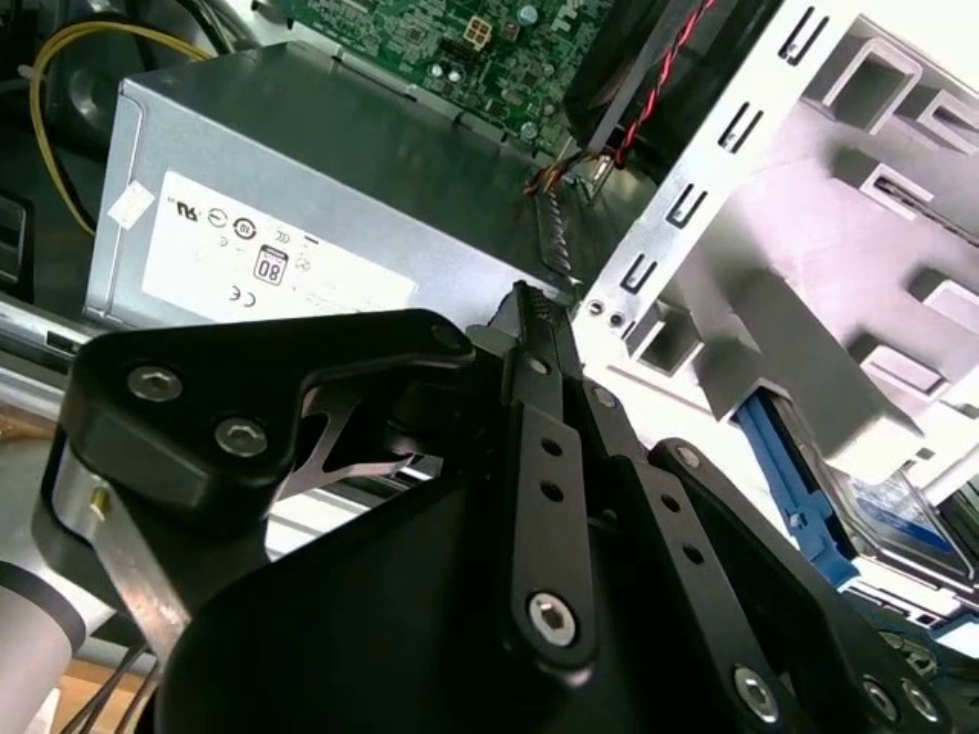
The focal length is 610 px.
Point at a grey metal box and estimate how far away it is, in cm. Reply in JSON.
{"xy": [280, 187], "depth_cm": 17.2}
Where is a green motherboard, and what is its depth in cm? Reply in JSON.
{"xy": [497, 57], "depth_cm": 27.7}
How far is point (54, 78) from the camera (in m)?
0.29
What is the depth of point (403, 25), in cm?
27.2
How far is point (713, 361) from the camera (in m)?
0.37
